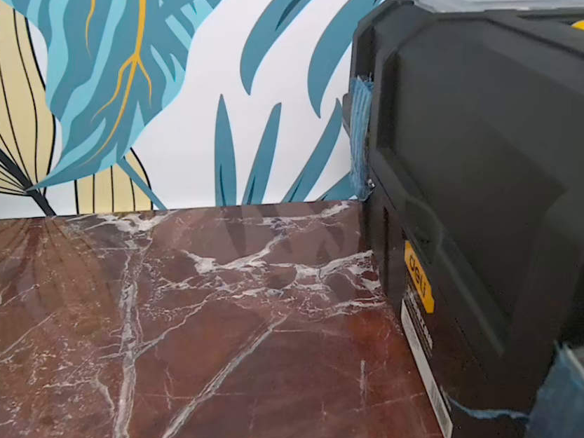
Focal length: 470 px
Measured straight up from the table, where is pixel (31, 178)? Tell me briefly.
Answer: Its height is 0.022 meters.
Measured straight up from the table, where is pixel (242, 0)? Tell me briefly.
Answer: Its height is 0.170 meters.
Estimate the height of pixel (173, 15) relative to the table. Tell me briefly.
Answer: It's 0.159 meters up.
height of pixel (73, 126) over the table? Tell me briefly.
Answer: Its height is 0.070 meters.
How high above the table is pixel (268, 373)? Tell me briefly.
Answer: Its height is 0.000 meters.
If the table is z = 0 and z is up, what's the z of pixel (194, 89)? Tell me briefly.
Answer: Its height is 0.098 meters.
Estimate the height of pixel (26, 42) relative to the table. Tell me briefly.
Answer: Its height is 0.141 meters.
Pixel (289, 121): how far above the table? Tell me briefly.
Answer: It's 0.067 meters up.
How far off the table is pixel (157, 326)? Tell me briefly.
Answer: Its height is 0.000 meters.
